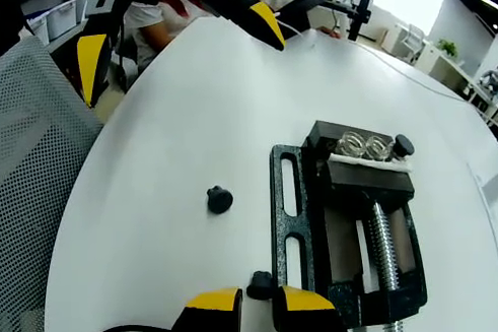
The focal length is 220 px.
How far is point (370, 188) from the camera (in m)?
0.130
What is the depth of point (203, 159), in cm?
17.8
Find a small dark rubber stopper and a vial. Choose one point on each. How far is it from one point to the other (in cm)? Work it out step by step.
Small dark rubber stopper: pixel (260, 282), depth ≈ 12.2 cm
Vial: pixel (404, 144), depth ≈ 12.9 cm
Difference in the image plane ≈ 14.0 cm
Depth difference = 12.9 - 12.2 = 0.7 cm
Total distance = √(difference in the image plane² + depth difference²) = √(14.0² + 0.7²) = 14.0 cm
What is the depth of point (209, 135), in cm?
19.4
